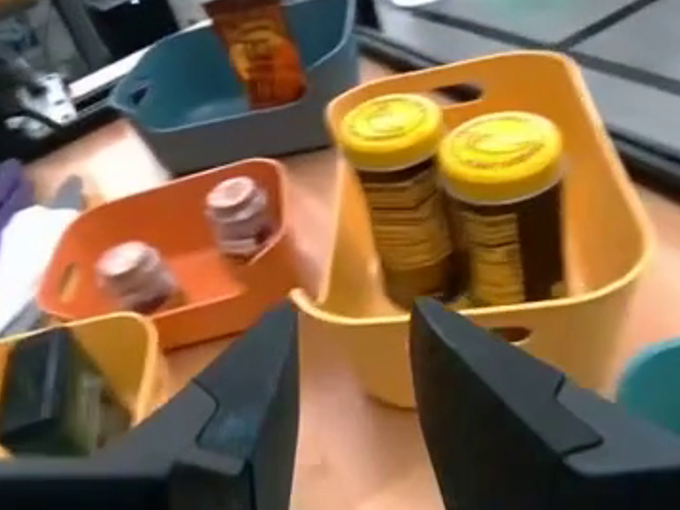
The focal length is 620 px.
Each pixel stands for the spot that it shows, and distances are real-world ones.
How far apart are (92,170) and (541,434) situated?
1.966 ft

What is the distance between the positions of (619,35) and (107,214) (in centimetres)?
232.0

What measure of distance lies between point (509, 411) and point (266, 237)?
0.324 meters

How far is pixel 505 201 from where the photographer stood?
0.827 ft

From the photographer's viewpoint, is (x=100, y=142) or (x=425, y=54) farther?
(x=100, y=142)

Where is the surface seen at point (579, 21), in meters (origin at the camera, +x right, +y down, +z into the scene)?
(0.918, -0.900, 2.441)

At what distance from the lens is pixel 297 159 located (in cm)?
51.0

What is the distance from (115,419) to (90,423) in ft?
0.086

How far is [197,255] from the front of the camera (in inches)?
16.88

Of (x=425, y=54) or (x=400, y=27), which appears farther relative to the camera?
(x=400, y=27)

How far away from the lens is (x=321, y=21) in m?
0.555

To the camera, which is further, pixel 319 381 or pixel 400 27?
pixel 400 27

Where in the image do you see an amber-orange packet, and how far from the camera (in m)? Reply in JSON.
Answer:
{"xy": [258, 54], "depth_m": 0.497}

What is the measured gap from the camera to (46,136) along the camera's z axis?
644 mm

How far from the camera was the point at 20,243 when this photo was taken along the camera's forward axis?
18.91 inches

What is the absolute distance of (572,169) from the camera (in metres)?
0.361

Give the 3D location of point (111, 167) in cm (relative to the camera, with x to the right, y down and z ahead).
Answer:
(-22.3, -8.6, 58.9)

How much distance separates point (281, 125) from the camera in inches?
18.95
